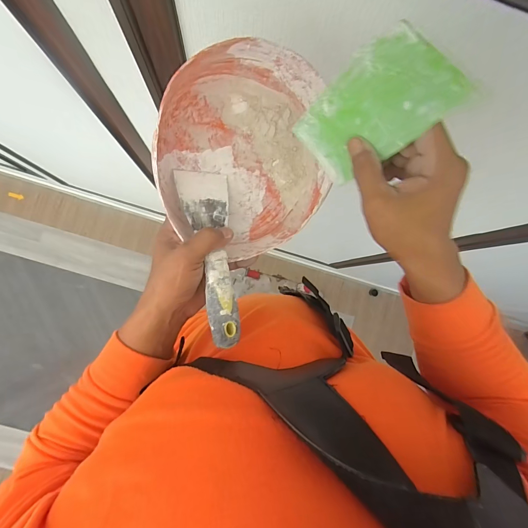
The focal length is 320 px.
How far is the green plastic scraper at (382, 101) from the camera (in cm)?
25.9
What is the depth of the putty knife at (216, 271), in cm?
33.1
